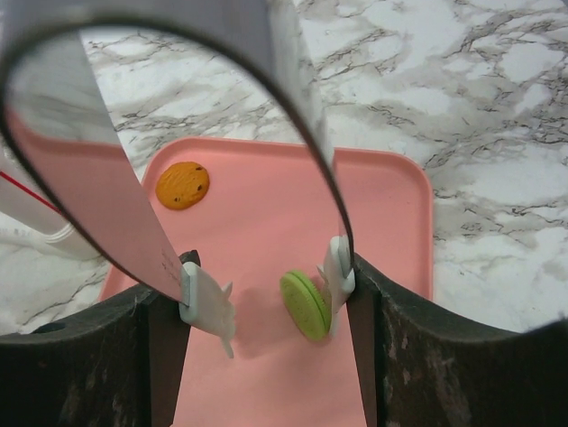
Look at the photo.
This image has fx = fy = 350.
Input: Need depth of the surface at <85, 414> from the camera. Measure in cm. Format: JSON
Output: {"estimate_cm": 6.3}
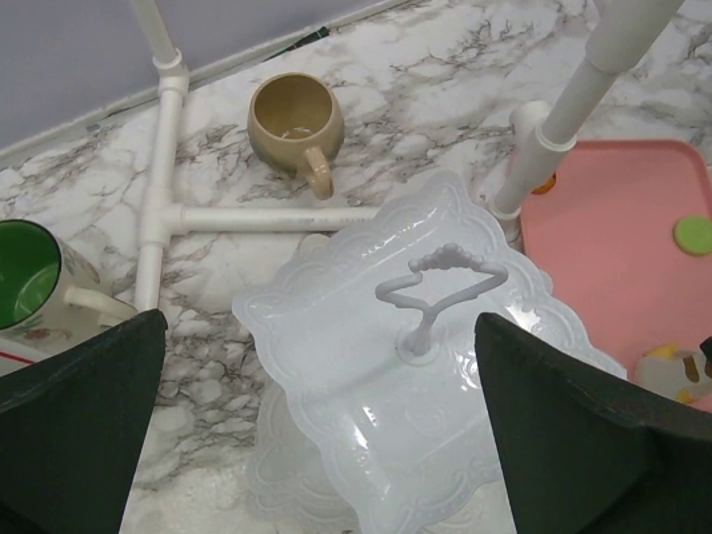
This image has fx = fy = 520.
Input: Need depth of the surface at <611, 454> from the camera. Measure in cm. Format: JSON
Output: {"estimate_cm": 7.6}
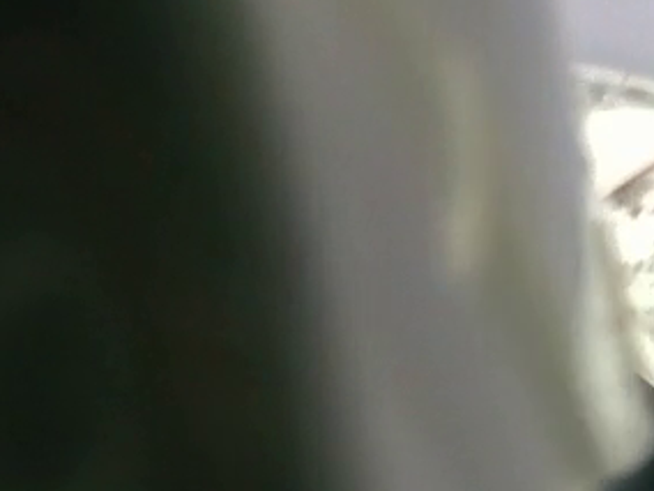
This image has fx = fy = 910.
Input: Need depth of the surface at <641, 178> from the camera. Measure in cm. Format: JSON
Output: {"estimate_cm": 62.9}
